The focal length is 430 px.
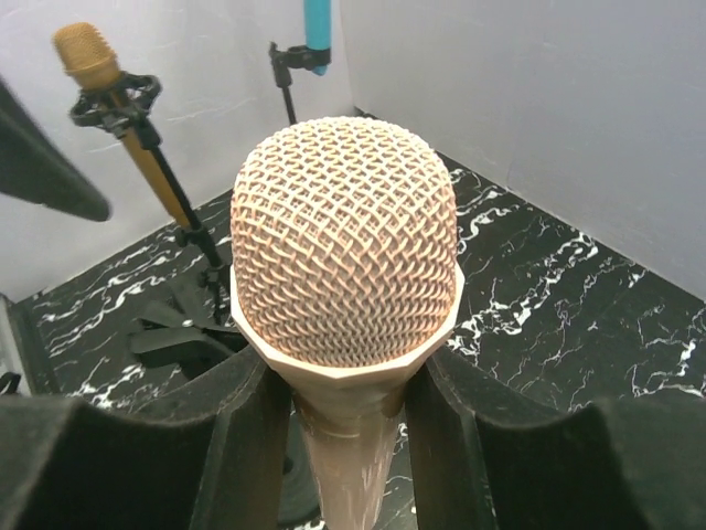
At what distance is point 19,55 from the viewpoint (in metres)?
0.546

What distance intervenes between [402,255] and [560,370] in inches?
20.14

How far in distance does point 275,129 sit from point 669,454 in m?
0.884

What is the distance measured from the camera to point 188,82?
0.694 m

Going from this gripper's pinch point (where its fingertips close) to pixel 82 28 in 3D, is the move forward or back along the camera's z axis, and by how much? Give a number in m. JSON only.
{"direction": "forward", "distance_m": 0.245}

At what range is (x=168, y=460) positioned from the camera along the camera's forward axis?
0.161 ft

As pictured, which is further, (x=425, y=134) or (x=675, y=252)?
(x=425, y=134)

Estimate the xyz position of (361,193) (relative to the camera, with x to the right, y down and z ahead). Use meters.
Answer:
(0.001, -0.012, 0.072)

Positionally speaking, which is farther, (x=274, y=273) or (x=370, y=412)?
(x=370, y=412)

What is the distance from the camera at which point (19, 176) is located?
0.697 feet

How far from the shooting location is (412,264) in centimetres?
7.5

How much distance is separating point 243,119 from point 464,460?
818 millimetres

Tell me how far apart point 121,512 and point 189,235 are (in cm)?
48.7

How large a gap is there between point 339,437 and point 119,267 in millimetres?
696

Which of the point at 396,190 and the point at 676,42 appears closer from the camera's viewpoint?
the point at 396,190

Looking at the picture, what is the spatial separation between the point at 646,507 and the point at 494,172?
0.746m

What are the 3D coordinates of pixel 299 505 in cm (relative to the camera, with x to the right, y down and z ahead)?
(-5.6, 24.6, 44.9)

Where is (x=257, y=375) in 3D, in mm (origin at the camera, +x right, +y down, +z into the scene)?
(-20, 22, 91)

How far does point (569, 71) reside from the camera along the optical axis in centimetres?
53.4

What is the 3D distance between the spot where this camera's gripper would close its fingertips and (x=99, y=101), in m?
0.404

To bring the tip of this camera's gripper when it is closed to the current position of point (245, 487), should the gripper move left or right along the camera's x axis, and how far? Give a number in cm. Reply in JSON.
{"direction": "left", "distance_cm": 1.7}

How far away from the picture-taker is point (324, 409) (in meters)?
0.103

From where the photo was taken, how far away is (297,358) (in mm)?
85

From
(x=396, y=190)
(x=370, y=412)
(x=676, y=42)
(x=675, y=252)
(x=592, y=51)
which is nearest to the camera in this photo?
(x=396, y=190)

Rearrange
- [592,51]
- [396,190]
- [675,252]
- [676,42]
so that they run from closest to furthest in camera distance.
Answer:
[396,190] < [676,42] < [592,51] < [675,252]

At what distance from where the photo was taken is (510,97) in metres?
0.622

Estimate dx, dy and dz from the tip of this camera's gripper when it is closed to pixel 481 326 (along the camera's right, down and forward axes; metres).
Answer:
(0.167, 0.054, 0.410)
